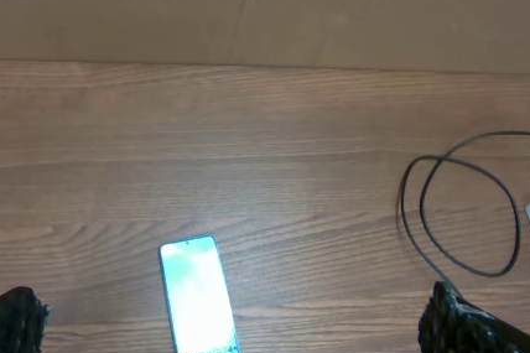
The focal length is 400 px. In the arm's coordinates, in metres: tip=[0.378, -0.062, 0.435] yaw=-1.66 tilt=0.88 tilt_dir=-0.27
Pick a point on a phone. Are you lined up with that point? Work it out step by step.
Phone: at (199, 305)
Spot straight below the gripper: (162, 333)
Gap right in the picture ≈ 0.044 m
Gap up in the picture ≈ 0.033 m
Picture right, in the arm's axes = (cos(yaw), sin(yaw)) = (cos(-1.66), sin(-1.66)) = (-0.089, -0.996)
Picture up, in the arm's axes = (-sin(yaw), cos(yaw)) = (0.996, -0.089)
Move = gap right * picture right + gap up * picture up = 0.044 * (-0.089, -0.996) + 0.033 * (0.996, -0.089) = (0.029, -0.047) m
Target = tip + move = (0.378, -0.062) + (0.029, -0.047) = (0.407, -0.109) m
Length of the move = sqrt(0.029^2 + (-0.047)^2) = 0.055 m
Lined up (within 0.02 m)? 0.055 >= 0.02, so no
